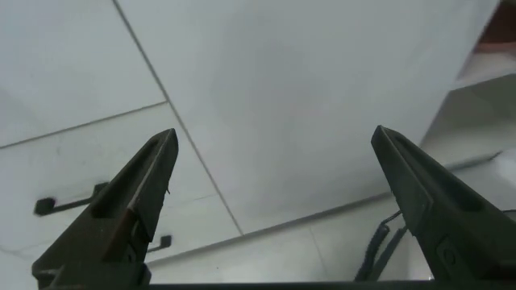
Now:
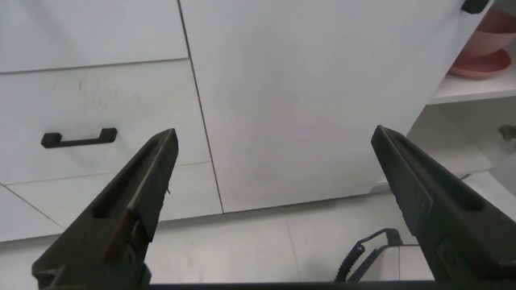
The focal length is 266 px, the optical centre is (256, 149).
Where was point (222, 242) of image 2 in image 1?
[247, 262]
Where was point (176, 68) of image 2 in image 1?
[155, 113]
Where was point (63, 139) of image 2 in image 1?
[57, 204]
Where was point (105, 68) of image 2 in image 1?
[79, 129]
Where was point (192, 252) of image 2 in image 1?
[218, 277]
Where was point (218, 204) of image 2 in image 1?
[235, 228]
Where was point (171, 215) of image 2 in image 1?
[189, 246]
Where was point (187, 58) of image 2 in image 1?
[165, 101]
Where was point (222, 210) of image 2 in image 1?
[241, 232]
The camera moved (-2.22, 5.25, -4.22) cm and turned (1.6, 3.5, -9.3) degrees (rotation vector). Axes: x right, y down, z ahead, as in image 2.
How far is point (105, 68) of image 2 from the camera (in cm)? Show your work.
Match in image 1: (79, 129)
Lens distortion: small
Without the rotation = (79, 129) rotated by (-1.6, -3.5, 9.3) degrees = (61, 105)
Shift in x = 61 − 105 = -44 px
Pixels from centre = 61 − 256 = -195 px
Depth = (focal length × move right − pixels from centre × move ahead) ÷ shift = (266 × (-2.22) − (-195) × (-4.22)) ÷ (-44) = (-590.52 − 822.9) ÷ (-44) = -1413.42 ÷ (-44) = 32.1 cm
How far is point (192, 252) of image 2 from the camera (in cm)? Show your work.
Match in image 1: (218, 277)
Lens distortion: small
Without the rotation = (218, 277) rotated by (-1.6, -3.5, 9.3) degrees = (179, 279)
Shift in y = 279 − 252 = 27 px
Pixels from centre = 279 − 149 = 130 px
Depth = (focal length × move down − pixels from centre × move ahead) ÷ shift = (266 × 5.25 − 130 × (-4.22)) ÷ 27 = (1396.5 − (-548.6)) ÷ 27 = 1945.1 ÷ 27 = 72.0 cm
